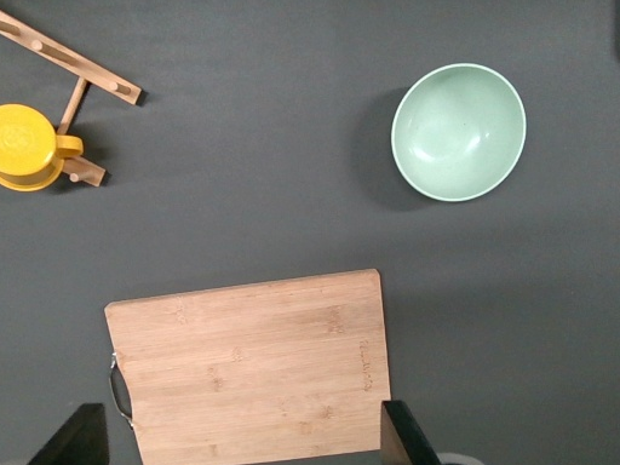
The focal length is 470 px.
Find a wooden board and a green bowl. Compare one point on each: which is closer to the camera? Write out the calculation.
Wooden board: at (248, 372), depth ≈ 58.2 cm
Green bowl: at (458, 131), depth ≈ 51.3 cm
Compare the depths: 51.3 < 58.2
Closer to the camera: green bowl
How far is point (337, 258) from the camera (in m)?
0.559
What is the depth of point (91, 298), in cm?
57.7
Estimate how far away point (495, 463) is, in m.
0.622
